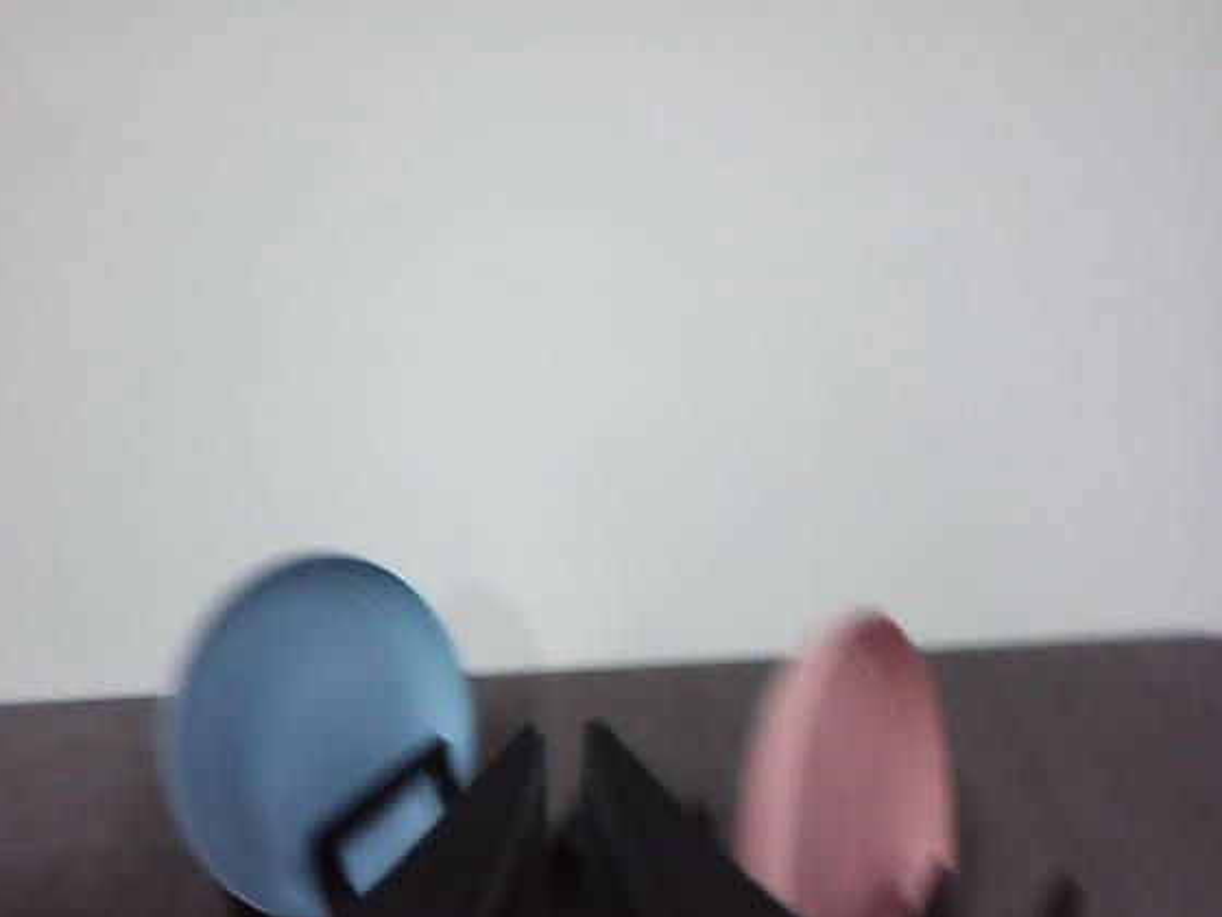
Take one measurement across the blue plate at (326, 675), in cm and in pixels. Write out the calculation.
Real size: about 19.3 cm
Edges: (193, 845), (429, 609)
Apparent size = sqrt((429 - 193)^2 + (845 - 609)^2) = 334 px
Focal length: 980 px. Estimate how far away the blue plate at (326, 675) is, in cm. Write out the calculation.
Distance = focal length * real size / apparent size = 980 * 19.3 / 334 = 56.6 cm
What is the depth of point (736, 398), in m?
0.733
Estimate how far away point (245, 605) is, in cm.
52.5
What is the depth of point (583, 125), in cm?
68.3
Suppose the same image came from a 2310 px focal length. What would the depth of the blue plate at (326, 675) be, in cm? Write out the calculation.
Distance = focal length * real size / apparent size = 2310 * 19.3 / 334 = 133.5 cm
